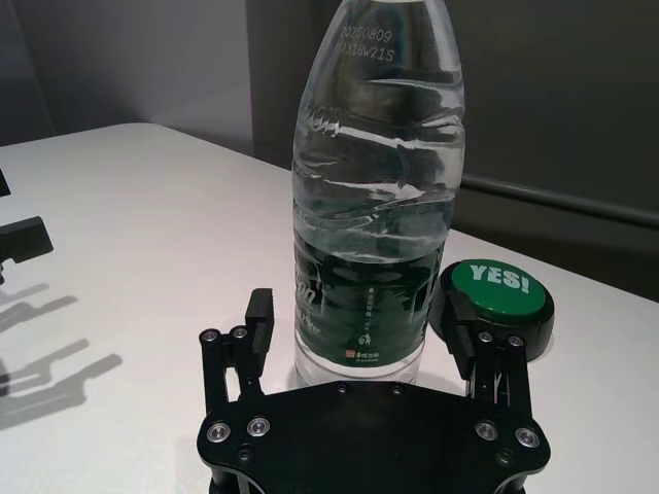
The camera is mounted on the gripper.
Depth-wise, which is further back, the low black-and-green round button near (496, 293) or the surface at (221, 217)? surface at (221, 217)
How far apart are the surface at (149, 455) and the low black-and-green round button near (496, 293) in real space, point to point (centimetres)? 22.7
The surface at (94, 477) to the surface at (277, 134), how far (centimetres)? 54.2
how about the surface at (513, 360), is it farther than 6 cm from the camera Yes.
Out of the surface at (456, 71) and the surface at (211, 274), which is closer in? surface at (456, 71)
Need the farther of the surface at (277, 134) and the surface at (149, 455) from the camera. surface at (277, 134)
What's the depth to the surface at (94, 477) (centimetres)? 19.3
